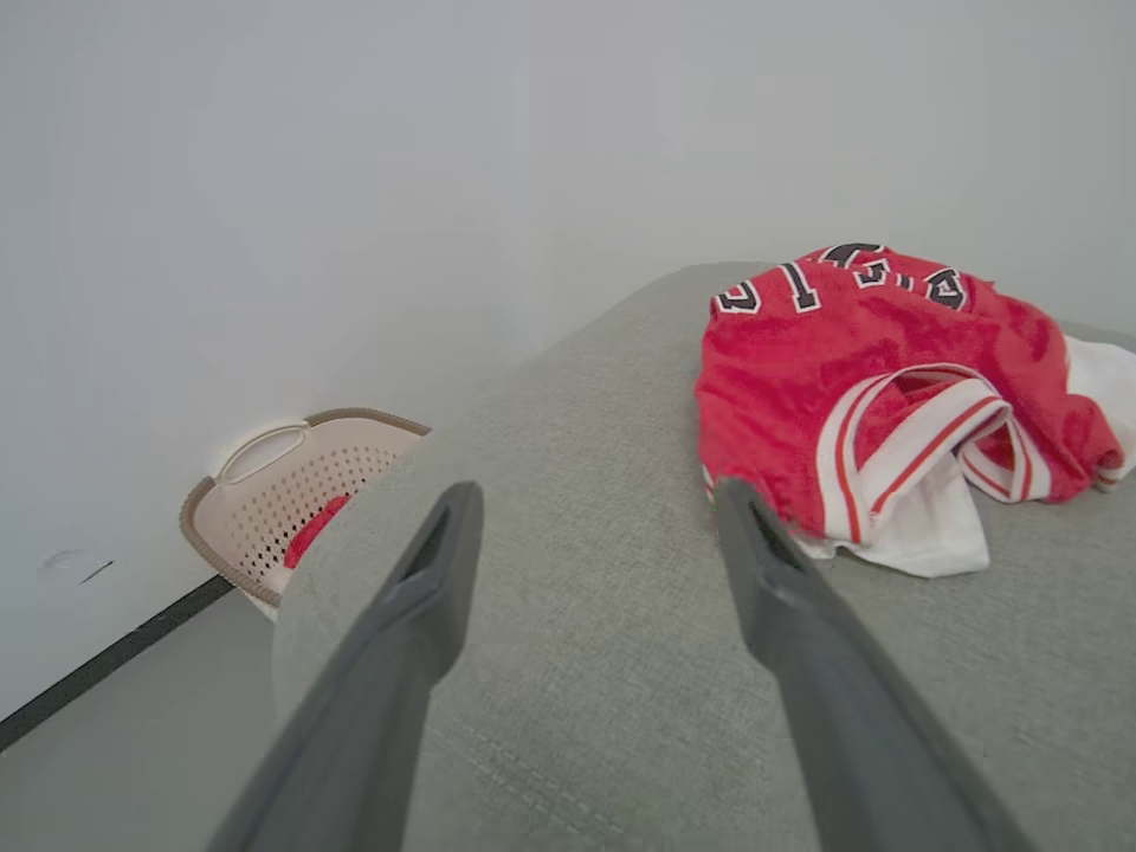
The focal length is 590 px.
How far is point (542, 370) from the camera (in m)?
0.380
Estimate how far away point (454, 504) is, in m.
0.094
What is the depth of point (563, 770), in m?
0.197
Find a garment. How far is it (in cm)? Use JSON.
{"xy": [891, 388], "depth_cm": 26.6}
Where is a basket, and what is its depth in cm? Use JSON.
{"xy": [250, 507], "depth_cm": 68.1}
